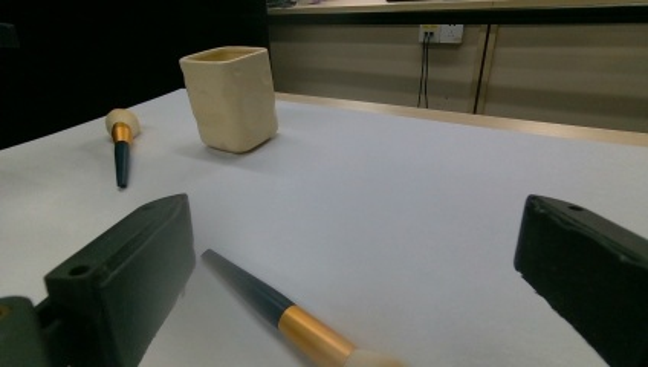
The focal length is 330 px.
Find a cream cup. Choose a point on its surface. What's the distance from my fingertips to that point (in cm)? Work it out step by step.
Where the fingertips would meet: at (349, 202), depth ≈ 11.2 cm
Cream cup: at (230, 77), depth ≈ 34.7 cm
Ahead = object depth - fingertip depth = 34.7 - 11.2 = 23.5 cm
Right of the fingertips ≈ -10.7 cm
Down from the fingertips ≈ -11.7 cm
Straight-line distance = √(ahead² + right² + down²) = √(23.5² + (-10.7)² + (-11.7)²) = 28.3 cm
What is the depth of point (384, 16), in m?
1.147
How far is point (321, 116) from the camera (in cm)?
48.5
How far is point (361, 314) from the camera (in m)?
0.197
